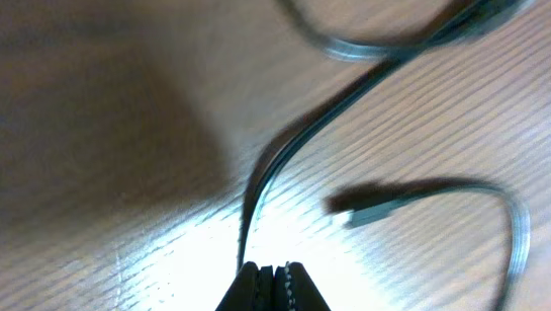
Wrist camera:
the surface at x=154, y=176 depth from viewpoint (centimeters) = 11
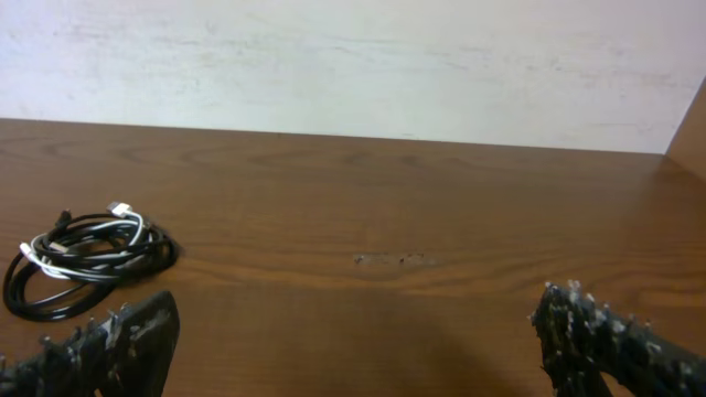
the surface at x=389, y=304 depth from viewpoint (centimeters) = 31
